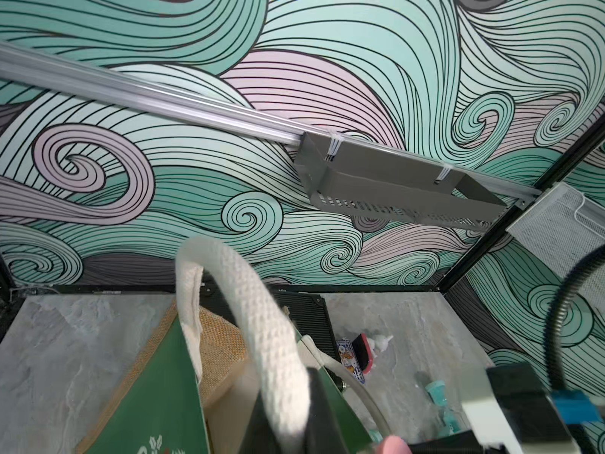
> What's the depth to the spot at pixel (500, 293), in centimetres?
81.2 centimetres
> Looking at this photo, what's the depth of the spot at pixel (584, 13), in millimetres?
489 millimetres
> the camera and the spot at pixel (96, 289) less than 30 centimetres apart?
no
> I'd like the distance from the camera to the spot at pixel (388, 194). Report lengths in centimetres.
38.9 centimetres
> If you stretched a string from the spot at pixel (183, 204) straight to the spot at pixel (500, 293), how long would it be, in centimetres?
92.5 centimetres
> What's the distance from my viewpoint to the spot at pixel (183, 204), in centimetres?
48.0 centimetres
